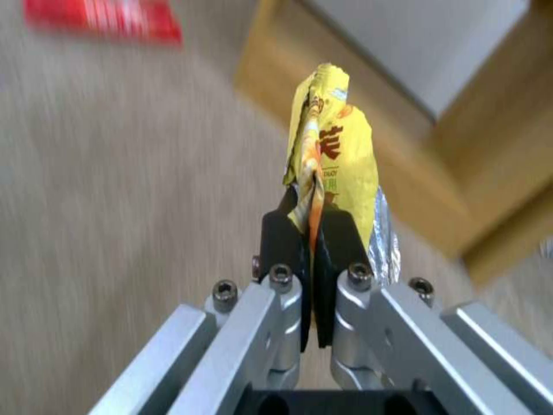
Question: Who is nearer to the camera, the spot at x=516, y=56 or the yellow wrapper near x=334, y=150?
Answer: yellow wrapper near x=334, y=150

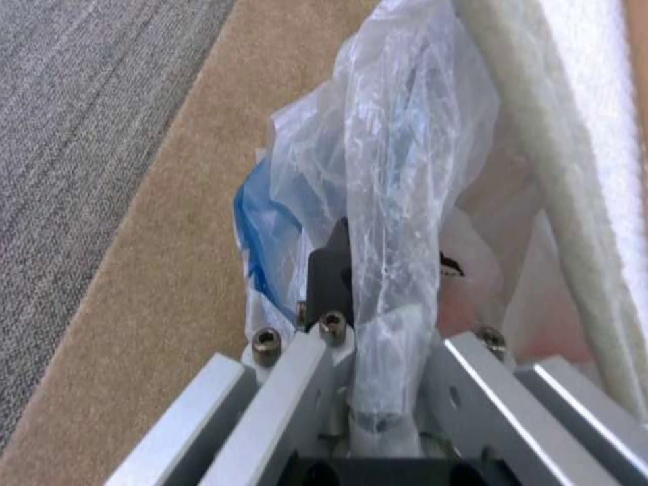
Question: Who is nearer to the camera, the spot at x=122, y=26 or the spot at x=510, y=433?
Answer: spot at x=510, y=433

